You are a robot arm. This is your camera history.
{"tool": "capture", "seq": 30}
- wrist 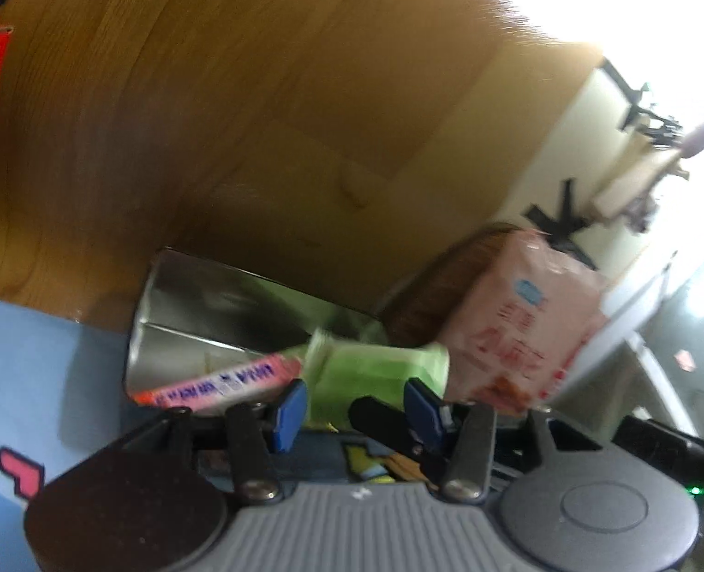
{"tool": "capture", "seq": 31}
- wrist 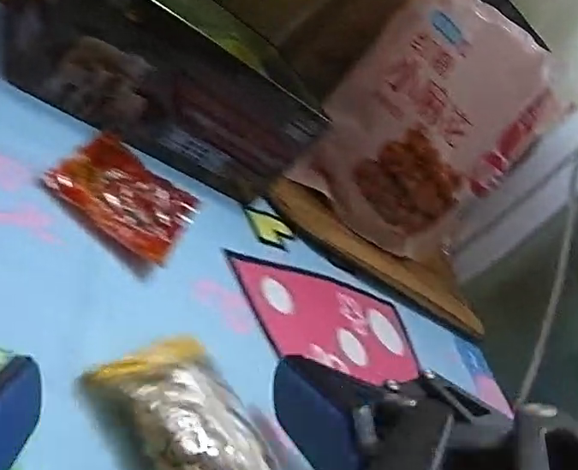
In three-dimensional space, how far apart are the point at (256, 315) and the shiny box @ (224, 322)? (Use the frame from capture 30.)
~2.8 centimetres

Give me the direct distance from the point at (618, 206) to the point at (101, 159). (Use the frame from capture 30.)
Looks like 44.6 centimetres.

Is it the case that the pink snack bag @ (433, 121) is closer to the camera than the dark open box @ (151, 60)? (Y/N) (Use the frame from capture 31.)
N

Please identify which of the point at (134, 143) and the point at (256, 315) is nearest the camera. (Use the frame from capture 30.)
That's the point at (134, 143).

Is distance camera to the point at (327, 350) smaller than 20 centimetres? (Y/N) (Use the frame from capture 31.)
N

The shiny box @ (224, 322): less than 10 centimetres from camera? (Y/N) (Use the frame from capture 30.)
N

